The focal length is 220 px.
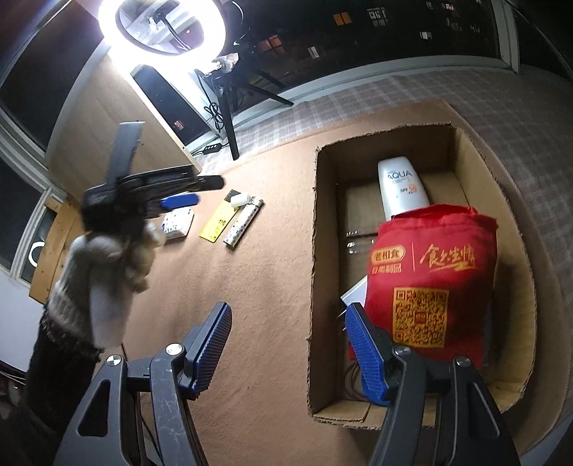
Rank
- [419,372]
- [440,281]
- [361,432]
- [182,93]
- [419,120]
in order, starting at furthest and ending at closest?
[182,93]
[419,120]
[361,432]
[440,281]
[419,372]

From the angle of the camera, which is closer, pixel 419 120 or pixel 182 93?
pixel 419 120

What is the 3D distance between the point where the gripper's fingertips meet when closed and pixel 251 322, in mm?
151

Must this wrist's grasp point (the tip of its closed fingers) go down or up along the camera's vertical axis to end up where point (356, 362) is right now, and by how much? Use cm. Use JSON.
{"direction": "down", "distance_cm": 7.1}

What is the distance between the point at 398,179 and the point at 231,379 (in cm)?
30.6

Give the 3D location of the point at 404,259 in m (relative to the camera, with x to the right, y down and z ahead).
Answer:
(0.082, 0.007, 0.140)

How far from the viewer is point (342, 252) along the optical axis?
24.1 centimetres

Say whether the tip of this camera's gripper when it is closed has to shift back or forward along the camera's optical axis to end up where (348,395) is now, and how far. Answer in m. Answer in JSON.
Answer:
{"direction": "forward", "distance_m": 0.043}

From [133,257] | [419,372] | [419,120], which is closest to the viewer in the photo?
[419,372]

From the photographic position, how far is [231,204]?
1.204 feet

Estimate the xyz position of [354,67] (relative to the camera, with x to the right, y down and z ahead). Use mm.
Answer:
(171, -460, 404)

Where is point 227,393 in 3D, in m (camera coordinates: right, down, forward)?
(-0.077, 0.183, 0.232)

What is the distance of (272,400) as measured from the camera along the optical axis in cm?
20.5

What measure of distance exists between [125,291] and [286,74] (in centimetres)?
58.6

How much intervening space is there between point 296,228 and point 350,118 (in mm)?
248

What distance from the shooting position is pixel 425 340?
11.2 centimetres

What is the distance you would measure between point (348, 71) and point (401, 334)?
587 millimetres

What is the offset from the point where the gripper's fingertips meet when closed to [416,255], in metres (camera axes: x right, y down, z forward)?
(0.088, -0.032, 0.005)

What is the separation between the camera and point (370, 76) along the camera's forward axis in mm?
396

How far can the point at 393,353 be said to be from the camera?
0.076 metres

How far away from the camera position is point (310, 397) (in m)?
0.136

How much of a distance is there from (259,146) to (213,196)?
0.480 ft

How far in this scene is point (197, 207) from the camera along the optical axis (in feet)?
1.429

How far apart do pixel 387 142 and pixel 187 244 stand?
375 mm

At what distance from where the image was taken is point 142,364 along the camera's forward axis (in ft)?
0.228

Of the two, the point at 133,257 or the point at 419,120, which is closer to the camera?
the point at 133,257

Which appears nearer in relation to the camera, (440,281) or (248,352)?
(440,281)
